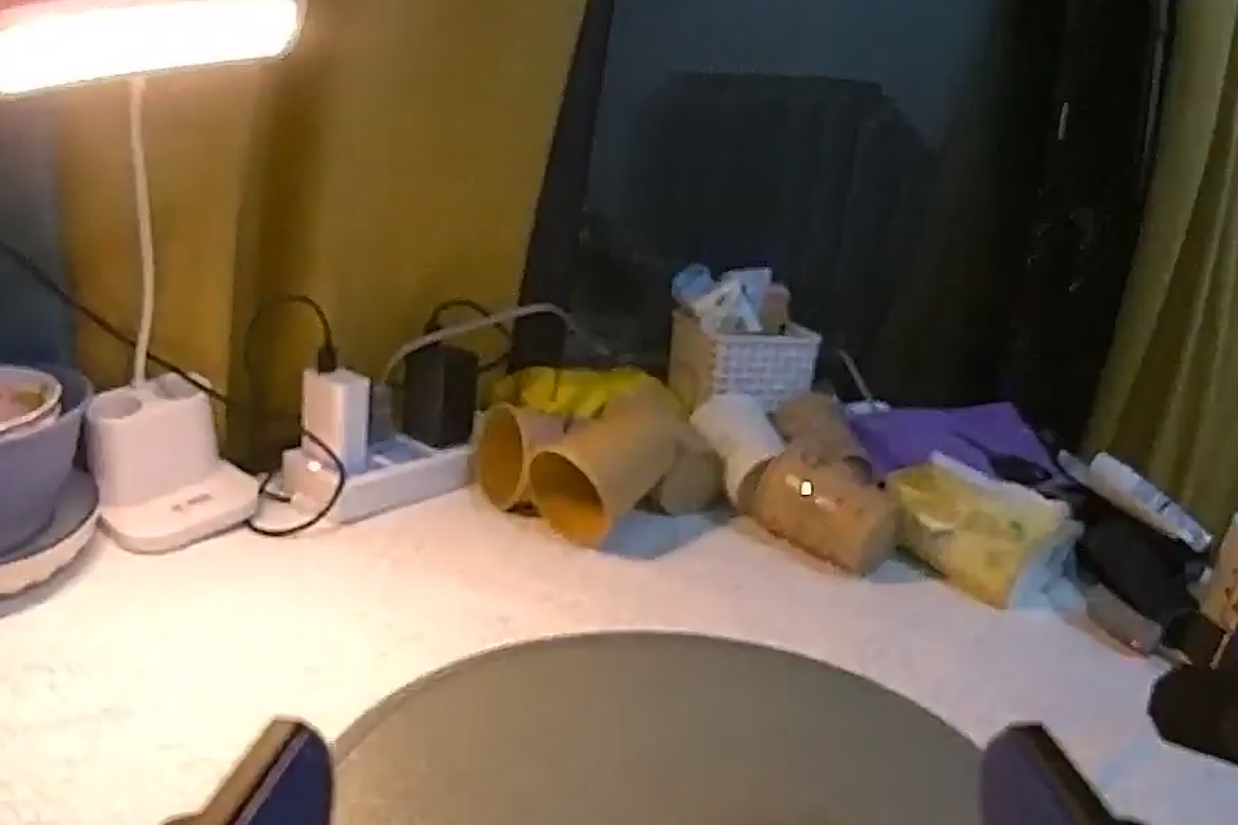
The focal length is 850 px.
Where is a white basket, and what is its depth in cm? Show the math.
Location: (774, 366)
Opposite edges: (670, 359), (814, 374)
Size in the image = √((814 - 670)² + (374 - 359)²) = 145 px
Actual size ≈ 11.8 cm
Distance from the camera = focal length × actual size / size in the image = 850 × 11.8 / 145 = 69.2 cm
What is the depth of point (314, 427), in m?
0.53
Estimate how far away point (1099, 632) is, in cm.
50.0
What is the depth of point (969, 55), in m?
1.03
